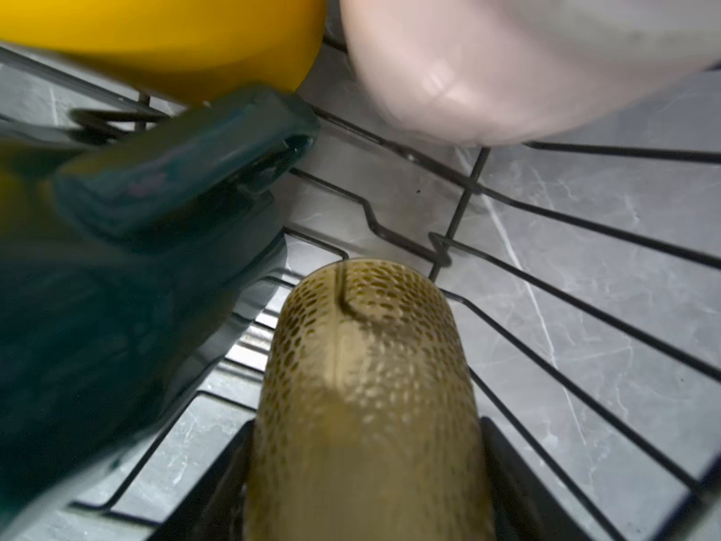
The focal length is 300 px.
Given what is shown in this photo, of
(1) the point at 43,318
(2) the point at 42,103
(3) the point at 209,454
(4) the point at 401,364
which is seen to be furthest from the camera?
(3) the point at 209,454

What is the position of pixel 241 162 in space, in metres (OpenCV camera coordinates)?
(-0.029, -0.025, 0.074)

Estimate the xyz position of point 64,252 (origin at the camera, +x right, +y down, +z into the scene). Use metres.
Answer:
(-0.050, -0.003, 0.052)

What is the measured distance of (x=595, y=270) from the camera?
175 mm

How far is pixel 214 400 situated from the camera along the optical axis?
7.88 inches

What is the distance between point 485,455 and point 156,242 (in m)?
0.094

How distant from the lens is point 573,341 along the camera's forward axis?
18.9cm

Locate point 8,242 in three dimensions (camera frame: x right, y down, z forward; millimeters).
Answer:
(-53, -4, 47)

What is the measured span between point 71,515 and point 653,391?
414 mm

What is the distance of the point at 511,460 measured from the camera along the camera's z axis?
7.3cm

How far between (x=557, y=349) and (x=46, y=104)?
0.302m

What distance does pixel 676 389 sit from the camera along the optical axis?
20.1 cm

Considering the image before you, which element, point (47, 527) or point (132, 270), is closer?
point (132, 270)

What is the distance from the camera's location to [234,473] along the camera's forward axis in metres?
0.074

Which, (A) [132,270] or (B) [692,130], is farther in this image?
(B) [692,130]

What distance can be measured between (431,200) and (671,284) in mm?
155

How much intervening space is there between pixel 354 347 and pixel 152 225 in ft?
0.172

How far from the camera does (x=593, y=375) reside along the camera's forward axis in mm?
197

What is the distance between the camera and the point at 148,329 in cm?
6.4

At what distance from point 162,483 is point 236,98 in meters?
0.256

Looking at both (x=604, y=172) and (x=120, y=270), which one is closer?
(x=120, y=270)

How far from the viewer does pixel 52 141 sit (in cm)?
6.2

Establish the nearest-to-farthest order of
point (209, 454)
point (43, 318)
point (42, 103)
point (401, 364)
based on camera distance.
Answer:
point (43, 318) < point (401, 364) < point (42, 103) < point (209, 454)
